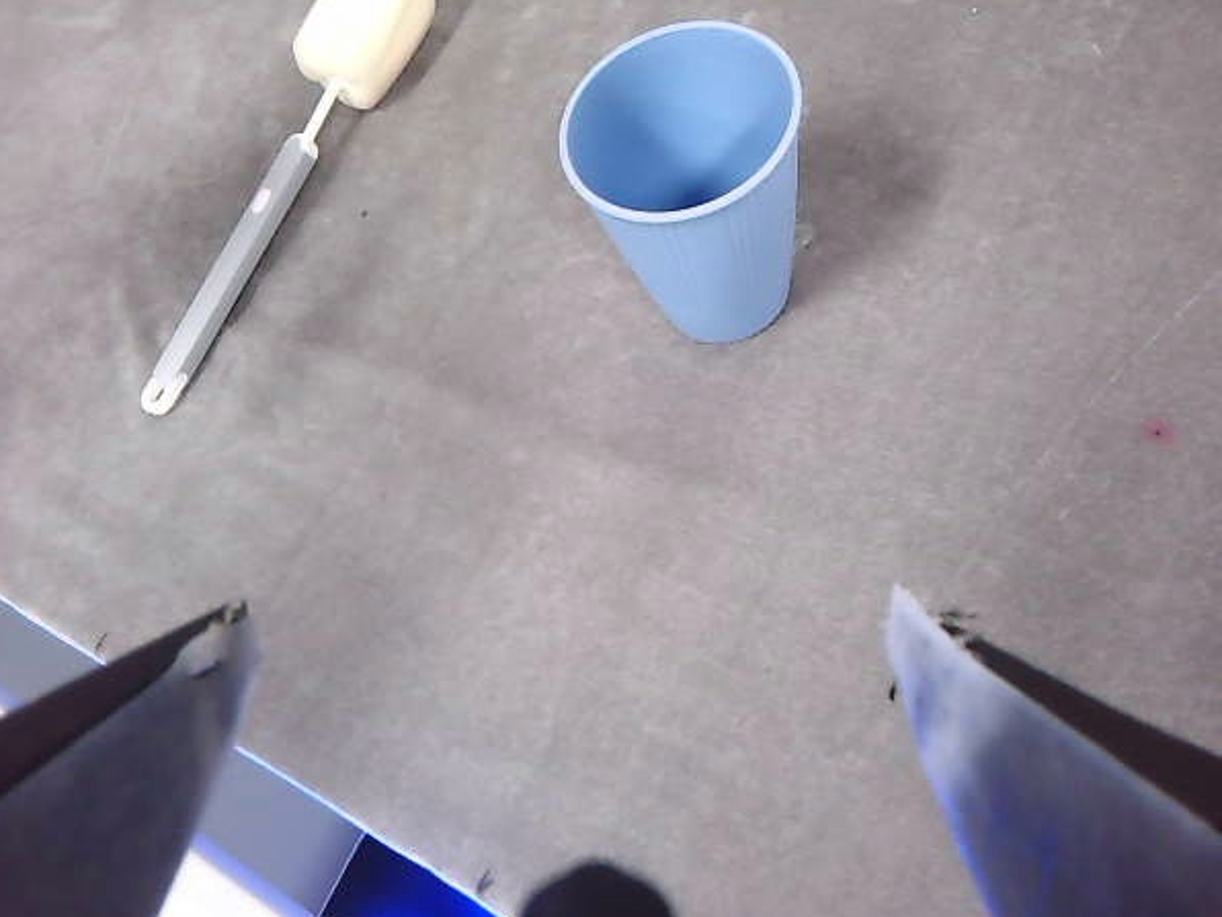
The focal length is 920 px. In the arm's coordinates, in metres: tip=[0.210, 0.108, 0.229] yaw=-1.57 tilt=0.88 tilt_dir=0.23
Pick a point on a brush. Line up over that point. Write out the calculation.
Brush: pixel (281, 187)
Going straight down, the gripper lands at: (741, 803)
Gap right in the picture ≈ -0.222 m
Gap up in the picture ≈ 0.311 m
Picture right, in the arm's axes = (cos(yaw), sin(yaw)) = (cos(-1.57), sin(-1.57)) = (0.001, -1.000)
Picture up, in the arm's axes = (-sin(yaw), cos(yaw)) = (1.000, 0.001)
Move = gap right × picture right + gap up × picture up = -0.222 × (0.001, -1.000) + 0.311 × (1.000, 0.001) = (0.311, 0.222) m
Goal = tip + move = (0.210, 0.108) + (0.311, 0.222) = (0.521, 0.330) m
Distance to move = √(0.311² + 0.222²) = 0.382 m
Lined up to begin with (within 0.02 m)? 0.382 ≥ 0.02, so no
